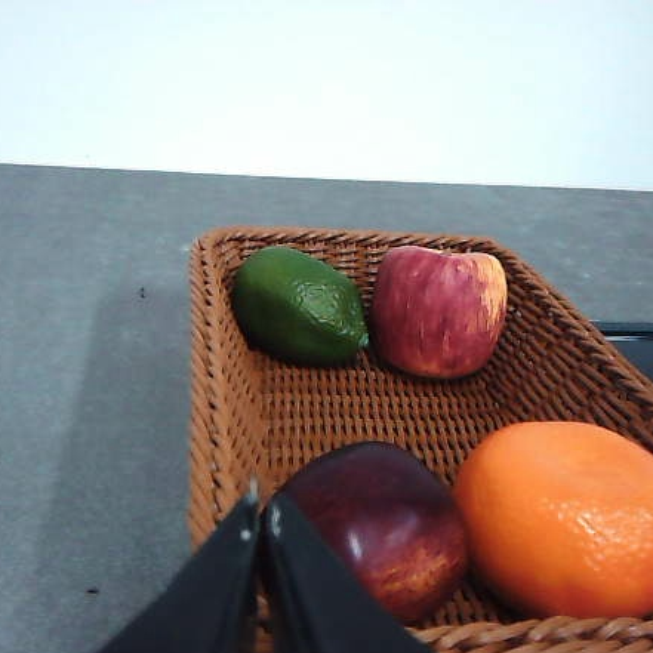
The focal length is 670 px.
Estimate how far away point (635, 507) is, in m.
0.214
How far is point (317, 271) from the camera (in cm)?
36.4
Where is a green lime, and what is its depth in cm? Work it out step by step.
Position in the image: (298, 307)
Endpoints: (234, 281), (367, 339)
Size in pixels = sqrt((367 - 234)^2 + (339 - 281)^2) = 145 px
True size ≈ 8.0 cm
Distance = focal length * true size / size in pixels = 670 * 8.0 / 145 = 37.0 cm
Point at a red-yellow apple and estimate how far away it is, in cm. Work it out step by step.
Position in the image: (439, 302)
Endpoints: (372, 306), (504, 320)
Size in pixels = sqrt((504 - 372)^2 + (320 - 306)^2) = 133 px
True size ≈ 6.8 cm
Distance = focal length * true size / size in pixels = 670 * 6.8 / 133 = 34.3 cm
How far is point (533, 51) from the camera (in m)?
0.683
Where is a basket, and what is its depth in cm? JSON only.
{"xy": [265, 415], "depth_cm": 34.0}
